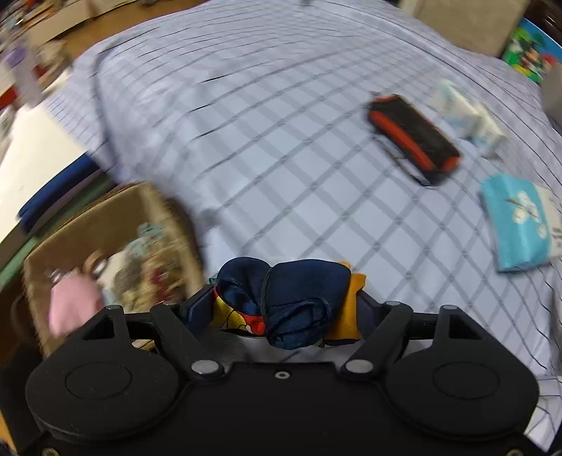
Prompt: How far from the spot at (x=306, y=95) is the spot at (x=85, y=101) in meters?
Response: 0.442

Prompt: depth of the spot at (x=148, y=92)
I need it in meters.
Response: 0.292

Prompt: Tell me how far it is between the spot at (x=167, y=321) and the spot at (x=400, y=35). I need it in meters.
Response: 0.673

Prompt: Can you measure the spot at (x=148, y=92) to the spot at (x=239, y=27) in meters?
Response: 0.305

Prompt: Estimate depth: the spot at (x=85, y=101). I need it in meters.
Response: 0.367

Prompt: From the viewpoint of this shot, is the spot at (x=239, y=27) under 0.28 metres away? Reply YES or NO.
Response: NO

